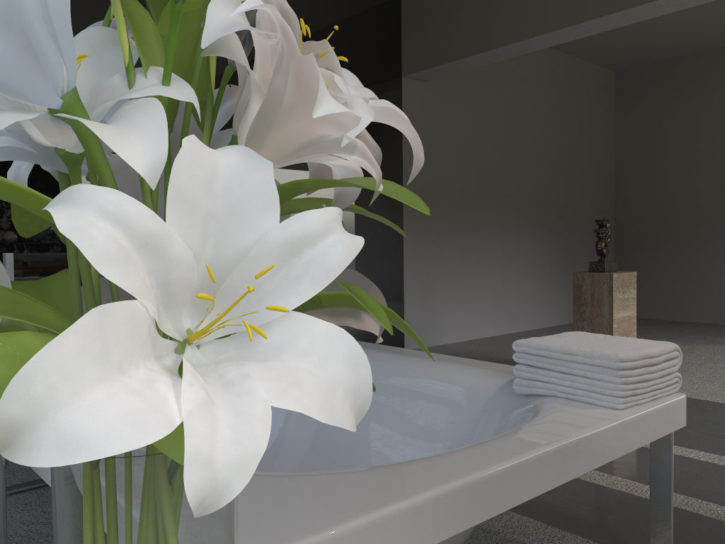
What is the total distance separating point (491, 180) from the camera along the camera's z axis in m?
6.10

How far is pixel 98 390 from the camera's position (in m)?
0.29

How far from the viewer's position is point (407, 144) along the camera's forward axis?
5.33 metres

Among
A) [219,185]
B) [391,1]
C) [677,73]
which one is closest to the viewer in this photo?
[219,185]

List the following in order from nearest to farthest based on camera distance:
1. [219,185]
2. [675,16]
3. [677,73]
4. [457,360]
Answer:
[219,185]
[457,360]
[675,16]
[677,73]

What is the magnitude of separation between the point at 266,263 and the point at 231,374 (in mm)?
69

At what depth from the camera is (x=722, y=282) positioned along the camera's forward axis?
22.4ft

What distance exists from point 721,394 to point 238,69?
3941 mm

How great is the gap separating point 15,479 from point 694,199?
701 centimetres

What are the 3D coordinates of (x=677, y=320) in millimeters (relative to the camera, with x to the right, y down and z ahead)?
(3612, 627, 7189)

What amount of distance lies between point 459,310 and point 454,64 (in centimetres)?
219

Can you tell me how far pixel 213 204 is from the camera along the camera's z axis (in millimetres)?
377

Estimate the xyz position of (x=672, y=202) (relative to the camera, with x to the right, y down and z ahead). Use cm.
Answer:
(356, -72, 719)

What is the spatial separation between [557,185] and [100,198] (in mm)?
6983

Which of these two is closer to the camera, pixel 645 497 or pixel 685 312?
pixel 645 497

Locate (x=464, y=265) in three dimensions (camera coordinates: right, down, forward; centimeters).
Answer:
(95, 0, 586)

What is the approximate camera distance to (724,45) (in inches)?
265

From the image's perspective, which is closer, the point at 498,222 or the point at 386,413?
the point at 386,413

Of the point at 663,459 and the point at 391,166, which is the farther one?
the point at 391,166

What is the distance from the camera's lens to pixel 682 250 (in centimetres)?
713

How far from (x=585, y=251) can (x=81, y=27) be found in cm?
571

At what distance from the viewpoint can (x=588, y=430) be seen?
1.29 meters

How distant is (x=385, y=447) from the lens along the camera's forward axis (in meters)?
2.05
